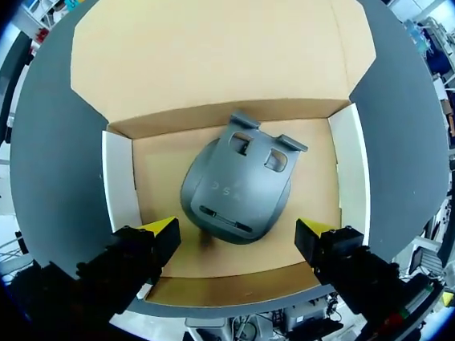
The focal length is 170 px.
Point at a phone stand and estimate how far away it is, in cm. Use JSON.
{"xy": [235, 186], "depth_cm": 11.5}
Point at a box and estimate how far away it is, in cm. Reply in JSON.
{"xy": [213, 59], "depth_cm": 8.8}
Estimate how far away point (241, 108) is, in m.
0.110
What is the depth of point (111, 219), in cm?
9.1
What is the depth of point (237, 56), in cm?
8.9
